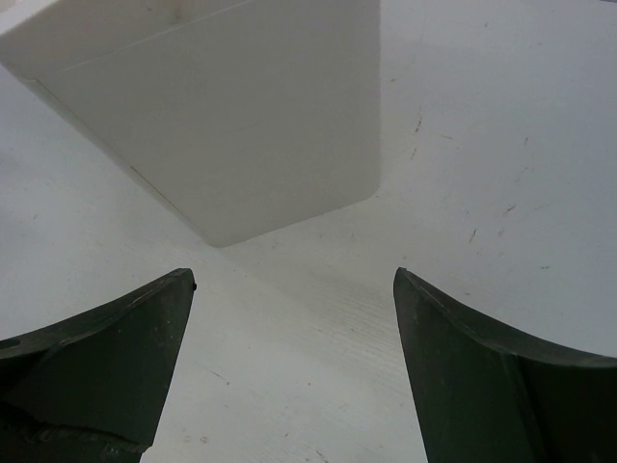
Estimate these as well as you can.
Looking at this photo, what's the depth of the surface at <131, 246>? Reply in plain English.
The depth is 15.9 inches.

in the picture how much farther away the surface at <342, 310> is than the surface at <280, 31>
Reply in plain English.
The surface at <342, 310> is 5.9 inches farther back.

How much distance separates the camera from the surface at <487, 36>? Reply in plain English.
Roughly 17.0 inches.

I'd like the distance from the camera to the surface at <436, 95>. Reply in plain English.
16.2 inches or so.

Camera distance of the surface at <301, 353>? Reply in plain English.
The camera is 13.0 inches from the surface at <301, 353>.

